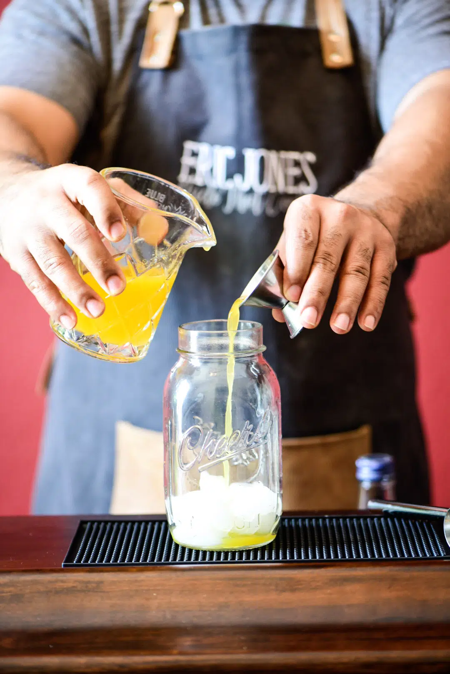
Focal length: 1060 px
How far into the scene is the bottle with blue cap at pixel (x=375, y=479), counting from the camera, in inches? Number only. 36.0
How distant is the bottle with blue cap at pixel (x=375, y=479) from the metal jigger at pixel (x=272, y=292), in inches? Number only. 8.0
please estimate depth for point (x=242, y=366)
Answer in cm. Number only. 84.1
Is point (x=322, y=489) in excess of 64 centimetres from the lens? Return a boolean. true
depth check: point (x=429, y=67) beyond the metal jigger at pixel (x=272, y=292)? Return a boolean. true
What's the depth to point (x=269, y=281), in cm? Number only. 81.3
